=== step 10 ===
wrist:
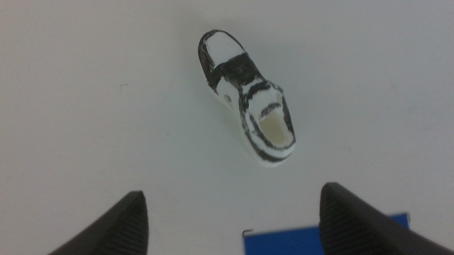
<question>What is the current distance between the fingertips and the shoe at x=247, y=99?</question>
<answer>198 millimeters</answer>
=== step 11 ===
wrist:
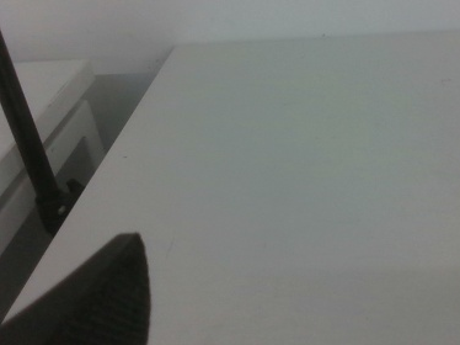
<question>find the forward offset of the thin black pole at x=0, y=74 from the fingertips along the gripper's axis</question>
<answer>313 millimeters</answer>
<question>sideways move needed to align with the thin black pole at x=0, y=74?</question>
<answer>226 millimeters left</answer>
